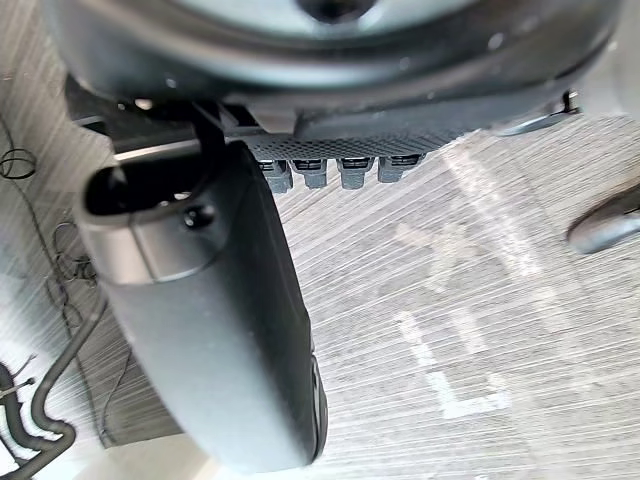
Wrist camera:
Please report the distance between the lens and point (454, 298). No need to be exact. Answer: 26 in
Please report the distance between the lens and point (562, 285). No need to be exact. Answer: 23 in
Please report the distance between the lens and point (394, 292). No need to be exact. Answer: 28 in
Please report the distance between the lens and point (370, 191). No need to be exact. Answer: 26 in
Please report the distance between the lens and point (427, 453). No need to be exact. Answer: 32 in
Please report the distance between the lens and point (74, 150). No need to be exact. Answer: 40 in
